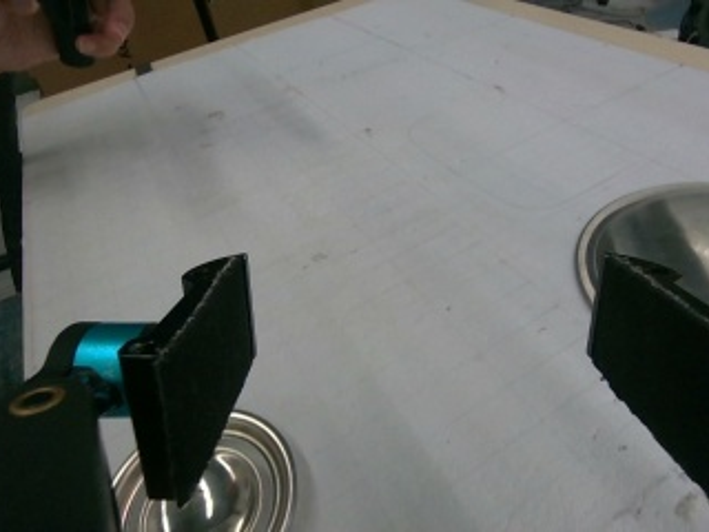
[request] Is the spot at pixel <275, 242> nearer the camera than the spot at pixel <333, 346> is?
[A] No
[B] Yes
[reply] A
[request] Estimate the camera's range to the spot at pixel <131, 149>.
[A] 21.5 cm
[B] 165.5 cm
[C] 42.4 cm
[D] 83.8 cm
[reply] C
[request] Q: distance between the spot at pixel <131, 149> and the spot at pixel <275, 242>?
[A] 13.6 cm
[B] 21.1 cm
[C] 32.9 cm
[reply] B
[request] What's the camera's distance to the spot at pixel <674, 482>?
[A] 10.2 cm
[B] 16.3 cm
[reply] B
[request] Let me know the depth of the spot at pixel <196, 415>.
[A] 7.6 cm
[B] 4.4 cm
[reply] A
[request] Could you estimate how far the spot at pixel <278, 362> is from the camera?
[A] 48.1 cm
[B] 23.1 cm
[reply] B
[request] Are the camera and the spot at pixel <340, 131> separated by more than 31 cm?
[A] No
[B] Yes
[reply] B
